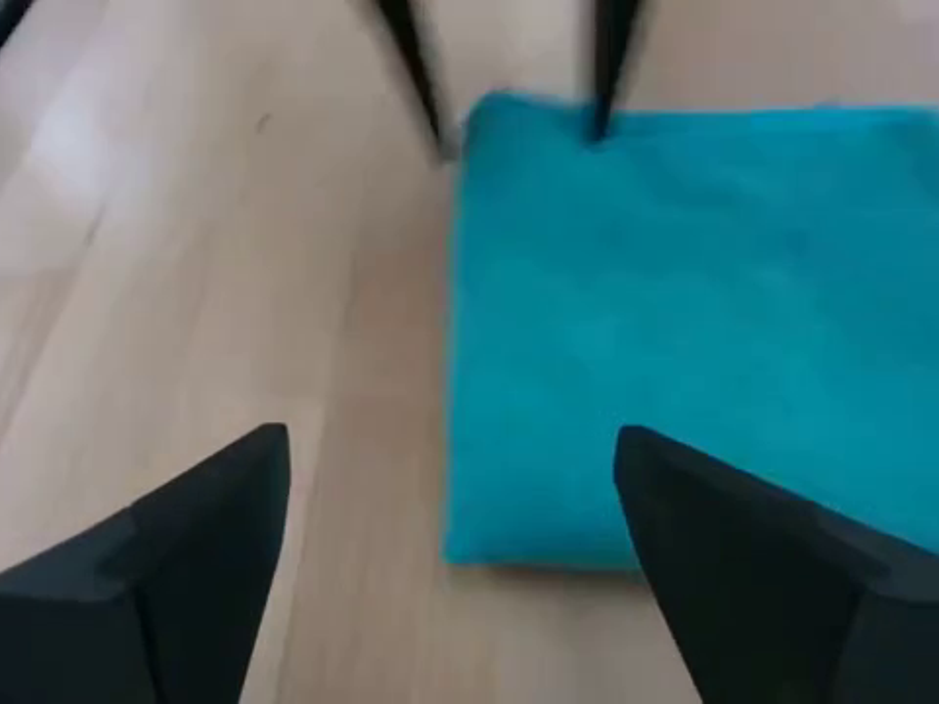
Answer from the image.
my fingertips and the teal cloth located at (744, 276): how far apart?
11.4 cm.

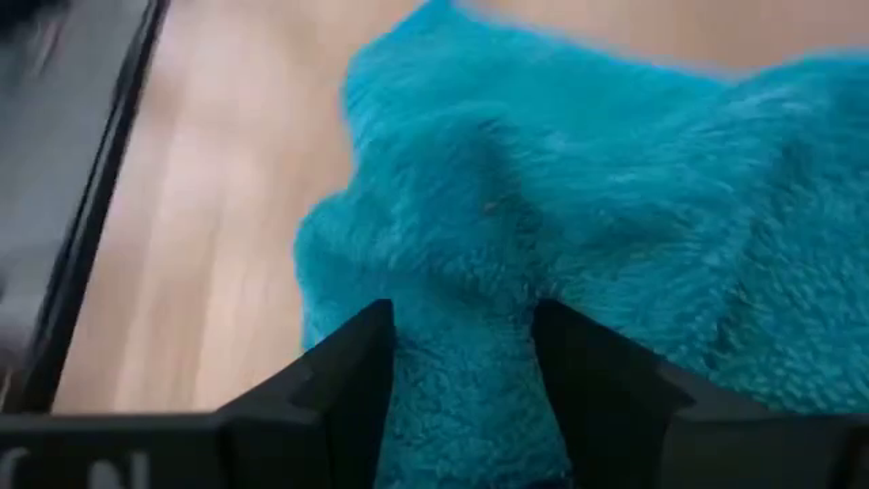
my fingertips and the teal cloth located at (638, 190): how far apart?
4.9 cm.

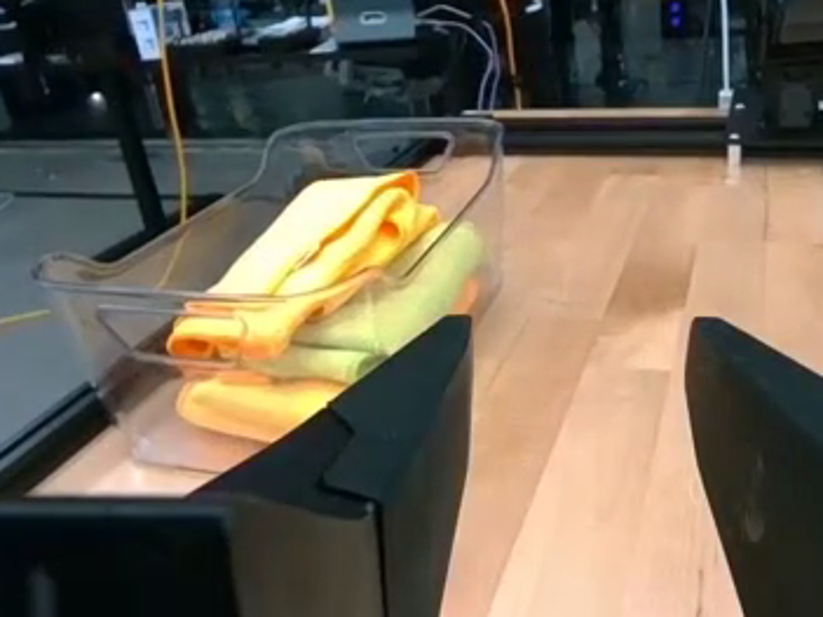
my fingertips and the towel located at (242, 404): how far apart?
31.1 cm.

